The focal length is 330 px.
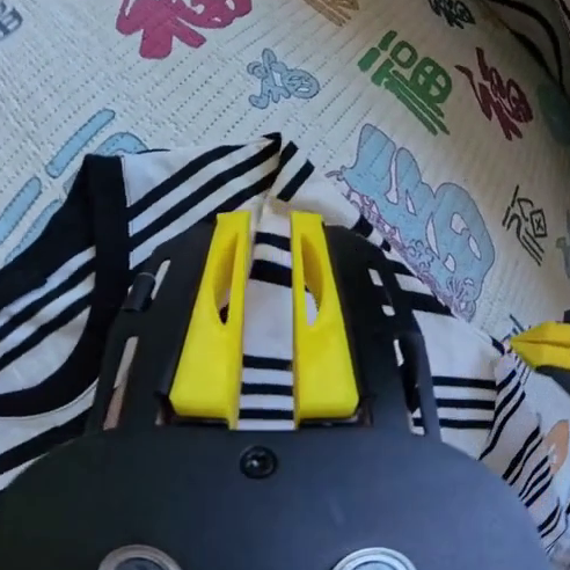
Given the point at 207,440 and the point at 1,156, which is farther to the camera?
the point at 1,156

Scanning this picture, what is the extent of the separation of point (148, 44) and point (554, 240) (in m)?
0.560

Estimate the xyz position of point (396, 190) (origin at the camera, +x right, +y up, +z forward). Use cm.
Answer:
(11.1, 8.9, 30.1)

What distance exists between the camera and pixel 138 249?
0.739 feet

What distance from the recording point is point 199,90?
24.9 cm

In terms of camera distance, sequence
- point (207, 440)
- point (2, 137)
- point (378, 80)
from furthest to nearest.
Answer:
1. point (378, 80)
2. point (2, 137)
3. point (207, 440)

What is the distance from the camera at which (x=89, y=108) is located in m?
0.225

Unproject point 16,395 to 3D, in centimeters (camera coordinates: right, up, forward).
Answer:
(-20.9, -10.2, 20.5)

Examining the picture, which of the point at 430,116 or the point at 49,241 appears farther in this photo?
the point at 430,116

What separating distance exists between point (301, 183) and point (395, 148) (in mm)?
125

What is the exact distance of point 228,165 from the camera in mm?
244

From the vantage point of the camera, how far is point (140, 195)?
0.225 meters

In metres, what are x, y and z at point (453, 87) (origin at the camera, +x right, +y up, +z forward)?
(0.218, 0.233, 0.325)

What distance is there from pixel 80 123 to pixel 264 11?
0.226 meters

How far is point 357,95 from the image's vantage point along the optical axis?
0.286 meters

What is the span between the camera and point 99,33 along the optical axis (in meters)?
0.223

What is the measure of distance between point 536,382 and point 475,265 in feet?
0.581

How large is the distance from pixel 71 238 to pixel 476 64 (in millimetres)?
531

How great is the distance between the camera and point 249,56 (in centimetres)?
25.9

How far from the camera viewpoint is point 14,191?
0.211 m

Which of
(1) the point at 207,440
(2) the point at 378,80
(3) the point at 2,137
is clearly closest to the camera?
(1) the point at 207,440

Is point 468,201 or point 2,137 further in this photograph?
point 468,201

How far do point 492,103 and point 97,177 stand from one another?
478 mm
